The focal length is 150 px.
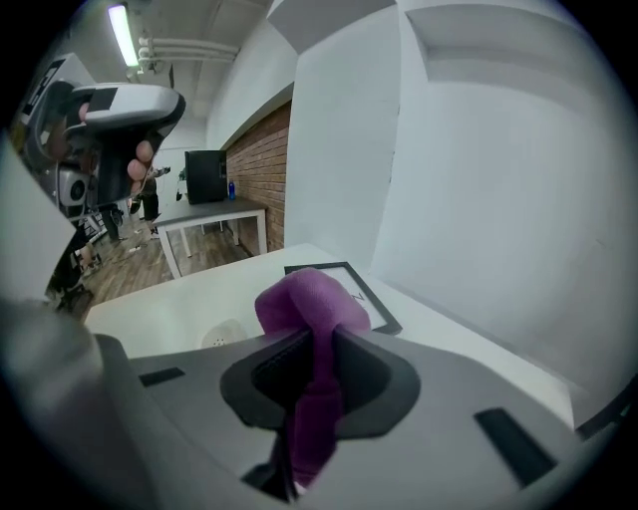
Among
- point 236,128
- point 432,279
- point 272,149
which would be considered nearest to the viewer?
point 432,279

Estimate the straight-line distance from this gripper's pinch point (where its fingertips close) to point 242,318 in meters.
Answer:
0.158

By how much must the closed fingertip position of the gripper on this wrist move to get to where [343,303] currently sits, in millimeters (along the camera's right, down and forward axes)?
(23, -15, 1)

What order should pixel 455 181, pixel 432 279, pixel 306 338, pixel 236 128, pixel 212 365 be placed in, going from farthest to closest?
pixel 236 128 → pixel 432 279 → pixel 455 181 → pixel 306 338 → pixel 212 365

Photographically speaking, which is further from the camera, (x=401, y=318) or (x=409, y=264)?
(x=409, y=264)

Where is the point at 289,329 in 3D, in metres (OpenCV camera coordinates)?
(-0.022, 0.053, 0.096)

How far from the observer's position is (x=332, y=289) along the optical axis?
0.355 ft

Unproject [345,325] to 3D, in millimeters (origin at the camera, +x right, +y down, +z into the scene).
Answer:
(17, 52, 101)

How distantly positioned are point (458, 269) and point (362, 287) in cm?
18.0

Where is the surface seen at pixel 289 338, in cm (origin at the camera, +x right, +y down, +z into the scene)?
(-1.9, 5.2, 8.3)

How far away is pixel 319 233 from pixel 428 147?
343 millimetres

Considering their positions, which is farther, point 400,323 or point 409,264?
point 409,264

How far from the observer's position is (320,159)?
379 millimetres

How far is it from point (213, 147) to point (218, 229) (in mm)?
1553

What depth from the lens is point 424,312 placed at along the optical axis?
9.58 inches

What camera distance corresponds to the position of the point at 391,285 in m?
0.319

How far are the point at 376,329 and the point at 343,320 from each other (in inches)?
5.13

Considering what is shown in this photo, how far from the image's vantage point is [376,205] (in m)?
0.294

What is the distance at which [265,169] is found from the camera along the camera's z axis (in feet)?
3.425

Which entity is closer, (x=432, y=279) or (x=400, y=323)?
(x=400, y=323)

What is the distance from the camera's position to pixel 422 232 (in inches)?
9.68

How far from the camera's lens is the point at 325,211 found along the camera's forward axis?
41.3cm

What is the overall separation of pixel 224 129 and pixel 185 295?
7.011 ft

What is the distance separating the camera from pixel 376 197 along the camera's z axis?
0.290 m

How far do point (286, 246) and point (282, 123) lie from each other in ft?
2.655

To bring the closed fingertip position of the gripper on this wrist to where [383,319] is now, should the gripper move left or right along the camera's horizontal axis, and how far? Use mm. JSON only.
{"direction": "right", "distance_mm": 105}

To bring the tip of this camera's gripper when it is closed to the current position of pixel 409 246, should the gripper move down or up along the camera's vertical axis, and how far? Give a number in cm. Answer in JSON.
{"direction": "up", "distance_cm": 6.4}
